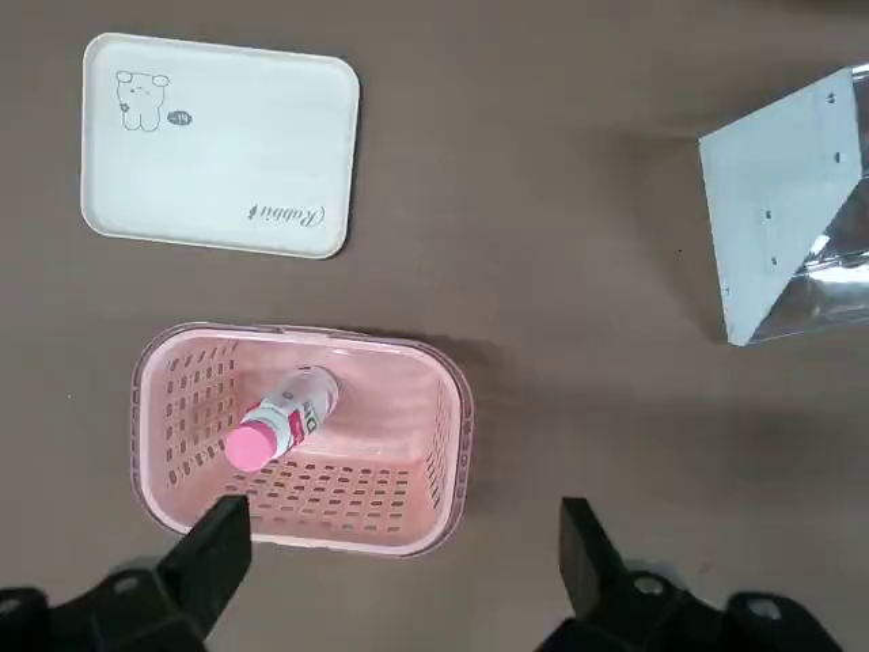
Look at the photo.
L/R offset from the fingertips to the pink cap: Left 15 cm.
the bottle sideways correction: Left 13 cm.
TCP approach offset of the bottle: 34 cm.
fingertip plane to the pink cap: 26 cm.
